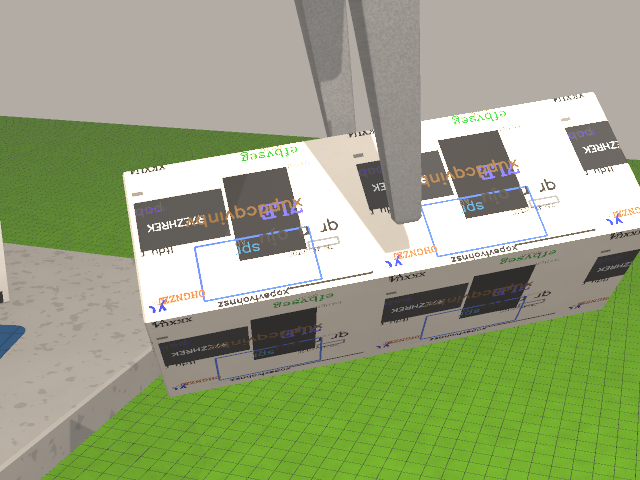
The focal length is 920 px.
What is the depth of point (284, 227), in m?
0.361
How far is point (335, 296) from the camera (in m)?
0.355
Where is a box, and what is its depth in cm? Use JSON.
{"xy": [366, 280], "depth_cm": 35.0}
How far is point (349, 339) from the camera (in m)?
0.394
